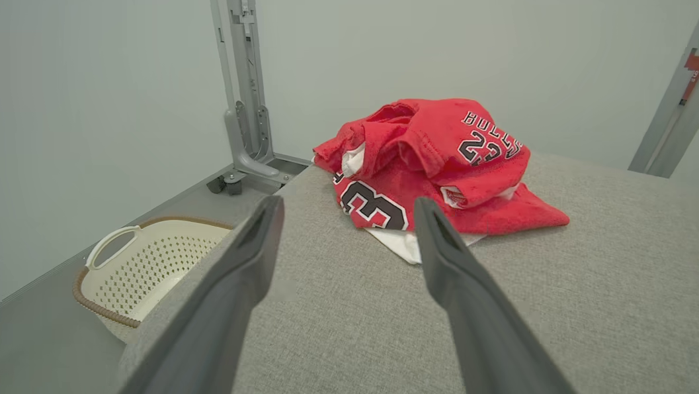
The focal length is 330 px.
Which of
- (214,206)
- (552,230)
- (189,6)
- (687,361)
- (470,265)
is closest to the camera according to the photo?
(470,265)

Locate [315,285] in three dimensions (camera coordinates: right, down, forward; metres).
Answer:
(-0.028, 0.072, 0.263)

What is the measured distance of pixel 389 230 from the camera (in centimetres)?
30.6

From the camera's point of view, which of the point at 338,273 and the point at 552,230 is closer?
the point at 338,273

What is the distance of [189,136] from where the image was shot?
832 millimetres

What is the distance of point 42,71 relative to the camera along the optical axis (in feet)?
1.673

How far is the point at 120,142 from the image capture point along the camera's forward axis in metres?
0.666

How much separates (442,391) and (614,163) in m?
0.737

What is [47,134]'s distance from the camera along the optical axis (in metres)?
0.542

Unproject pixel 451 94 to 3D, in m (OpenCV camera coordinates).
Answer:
(0.243, -0.245, 0.769)

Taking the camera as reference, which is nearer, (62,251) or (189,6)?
(62,251)

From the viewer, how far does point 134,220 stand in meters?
0.745

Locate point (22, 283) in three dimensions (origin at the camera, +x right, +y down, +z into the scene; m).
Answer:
(-0.607, 0.161, 0.560)

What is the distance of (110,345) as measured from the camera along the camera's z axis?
21.77 inches

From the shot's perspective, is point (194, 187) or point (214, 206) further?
point (214, 206)

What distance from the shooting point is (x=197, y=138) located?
2.816 ft

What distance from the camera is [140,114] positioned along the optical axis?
2.275ft

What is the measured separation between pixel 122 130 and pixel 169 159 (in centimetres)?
14.2

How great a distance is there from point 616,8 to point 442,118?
1.853 feet

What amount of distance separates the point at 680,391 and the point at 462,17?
70.4cm

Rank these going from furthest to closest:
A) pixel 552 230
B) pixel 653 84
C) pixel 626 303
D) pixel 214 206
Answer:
pixel 214 206
pixel 653 84
pixel 552 230
pixel 626 303

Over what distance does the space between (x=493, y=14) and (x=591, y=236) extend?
1.810 ft

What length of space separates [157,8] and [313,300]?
74.4 centimetres
